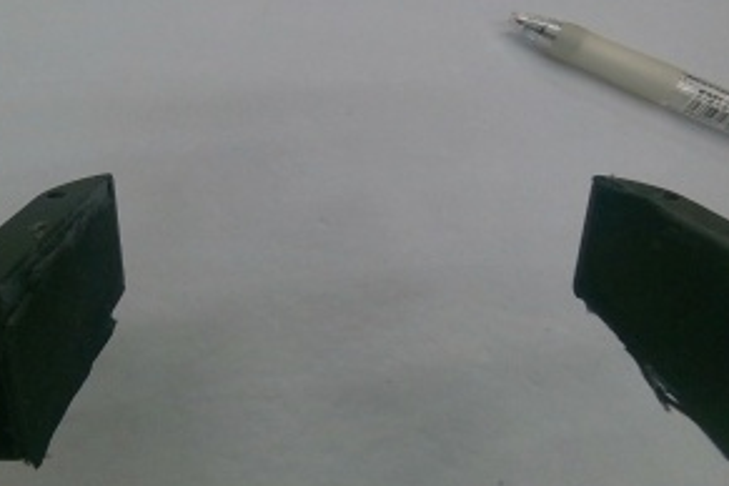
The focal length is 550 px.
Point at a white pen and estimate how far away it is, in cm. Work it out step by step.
Pixel: (657, 81)
Edge pixels: (663, 104), (678, 67)
Apparent size = √((678 − 663)² + (104 − 67)²) = 40 px
True size ≈ 1.3 cm
Distance = focal length × true size ÷ apparent size = 550 × 1.3 ÷ 40 = 17.9 cm
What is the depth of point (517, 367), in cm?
12.4
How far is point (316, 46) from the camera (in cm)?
17.5
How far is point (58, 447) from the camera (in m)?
0.11
